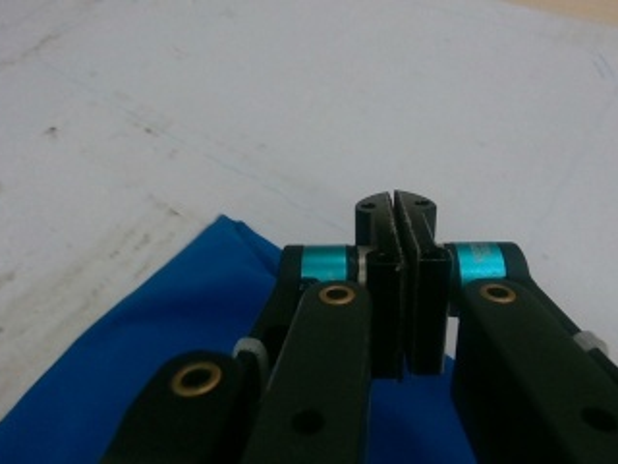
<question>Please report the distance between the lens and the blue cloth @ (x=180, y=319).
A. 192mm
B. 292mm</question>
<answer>A</answer>
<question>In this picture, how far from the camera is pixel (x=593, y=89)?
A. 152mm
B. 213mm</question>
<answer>B</answer>
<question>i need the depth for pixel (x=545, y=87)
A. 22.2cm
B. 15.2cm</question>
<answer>A</answer>
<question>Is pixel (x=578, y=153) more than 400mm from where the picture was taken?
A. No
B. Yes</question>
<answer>A</answer>
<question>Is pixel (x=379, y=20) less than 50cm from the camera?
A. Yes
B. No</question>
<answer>A</answer>
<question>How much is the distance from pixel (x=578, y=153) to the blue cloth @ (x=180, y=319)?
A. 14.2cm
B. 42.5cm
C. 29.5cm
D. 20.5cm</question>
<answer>D</answer>
